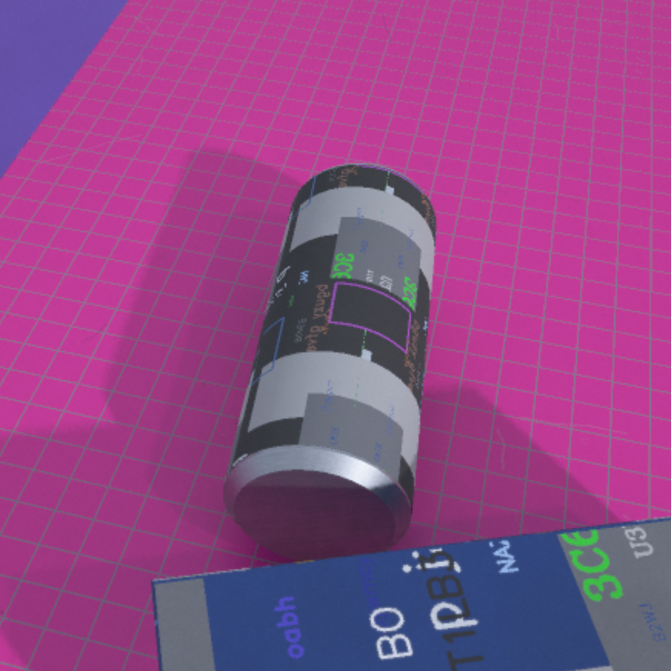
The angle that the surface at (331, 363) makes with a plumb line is 88°.
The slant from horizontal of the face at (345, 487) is 89°.
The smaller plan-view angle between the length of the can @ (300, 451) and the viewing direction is 3°.
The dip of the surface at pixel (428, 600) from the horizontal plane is 0°.
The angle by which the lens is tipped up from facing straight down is 45°.
